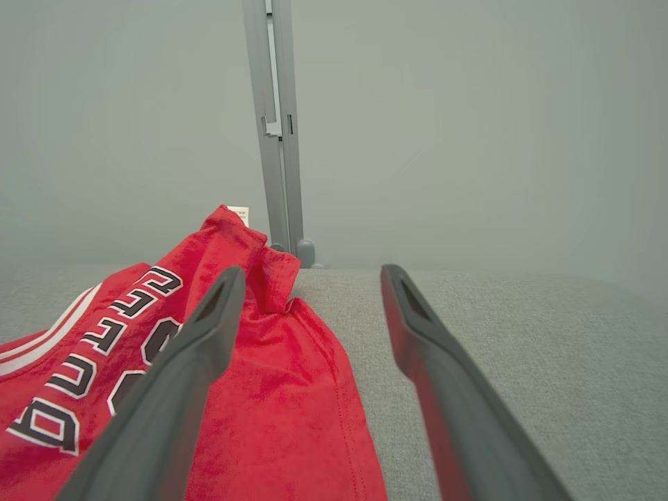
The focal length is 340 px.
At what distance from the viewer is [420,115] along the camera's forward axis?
622mm

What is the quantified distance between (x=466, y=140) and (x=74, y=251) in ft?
2.96

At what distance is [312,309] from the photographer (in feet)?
1.14

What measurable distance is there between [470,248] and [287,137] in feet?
1.45

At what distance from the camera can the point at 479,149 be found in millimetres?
649

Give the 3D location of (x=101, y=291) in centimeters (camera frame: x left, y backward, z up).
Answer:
(21.7, -29.9, -3.9)

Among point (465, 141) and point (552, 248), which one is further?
point (552, 248)

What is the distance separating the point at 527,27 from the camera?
0.55 m

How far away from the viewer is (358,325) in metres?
0.32

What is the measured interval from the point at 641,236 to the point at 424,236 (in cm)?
42.2

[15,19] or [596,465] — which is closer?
[596,465]

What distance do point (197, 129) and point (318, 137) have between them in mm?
232

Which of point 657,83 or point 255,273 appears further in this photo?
point 657,83

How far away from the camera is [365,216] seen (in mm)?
722

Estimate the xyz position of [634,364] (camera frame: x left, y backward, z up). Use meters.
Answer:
(-0.245, -0.295, -0.093)

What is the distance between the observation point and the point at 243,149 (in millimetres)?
652

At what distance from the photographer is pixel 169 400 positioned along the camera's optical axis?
63 millimetres
